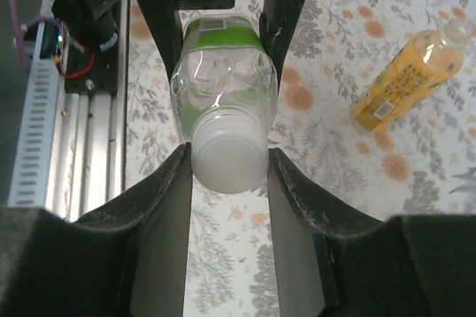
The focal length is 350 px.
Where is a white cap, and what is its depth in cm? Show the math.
Position in the image: (229, 158)
Endpoints: (229, 109), (229, 193)
Span in pixels = 193 - 109 = 84 px
True span ~ 3.6 cm
Distance = focal length * true span / span in pixels = 350 * 3.6 / 84 = 15.0 cm
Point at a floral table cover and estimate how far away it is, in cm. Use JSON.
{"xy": [446, 159], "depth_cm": 52.5}
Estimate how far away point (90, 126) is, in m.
0.474
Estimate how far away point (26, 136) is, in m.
0.450
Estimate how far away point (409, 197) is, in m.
0.489
